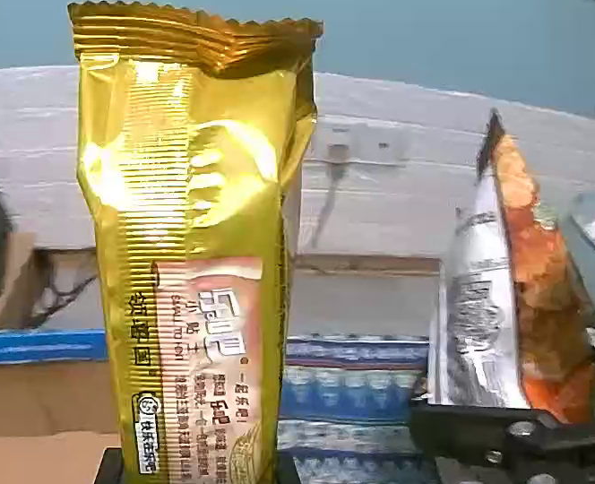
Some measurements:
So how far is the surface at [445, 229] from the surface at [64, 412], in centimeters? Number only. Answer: 92.2
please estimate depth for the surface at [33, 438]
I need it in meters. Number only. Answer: 0.367
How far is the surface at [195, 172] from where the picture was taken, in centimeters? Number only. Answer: 8.9
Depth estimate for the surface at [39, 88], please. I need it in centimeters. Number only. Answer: 80.1
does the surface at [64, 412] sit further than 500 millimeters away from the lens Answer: no
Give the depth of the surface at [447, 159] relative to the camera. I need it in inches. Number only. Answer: 40.3
